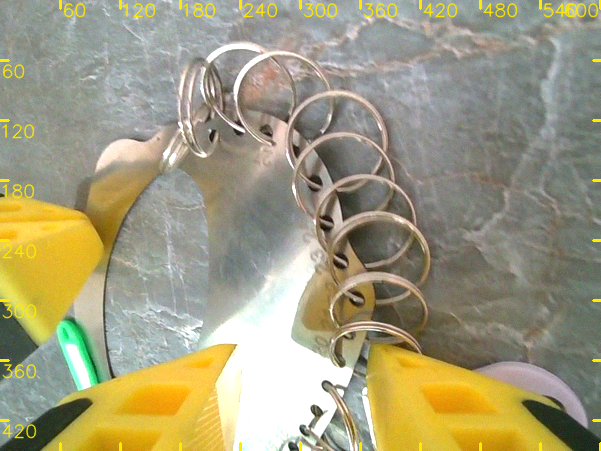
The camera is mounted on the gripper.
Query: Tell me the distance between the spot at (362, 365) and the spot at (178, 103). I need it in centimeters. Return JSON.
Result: {"result_cm": 9.1}
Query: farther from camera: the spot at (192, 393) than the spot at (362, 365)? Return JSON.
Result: {"result": false}
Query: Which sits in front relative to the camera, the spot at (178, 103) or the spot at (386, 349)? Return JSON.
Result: {"result": "spot at (386, 349)"}
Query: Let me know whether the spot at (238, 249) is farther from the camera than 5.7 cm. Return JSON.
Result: {"result": true}
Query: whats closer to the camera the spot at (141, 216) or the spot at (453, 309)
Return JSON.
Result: {"result": "spot at (453, 309)"}
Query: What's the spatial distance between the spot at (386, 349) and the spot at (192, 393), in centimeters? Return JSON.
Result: {"result_cm": 4.3}
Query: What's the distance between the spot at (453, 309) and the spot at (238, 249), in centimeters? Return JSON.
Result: {"result_cm": 6.1}
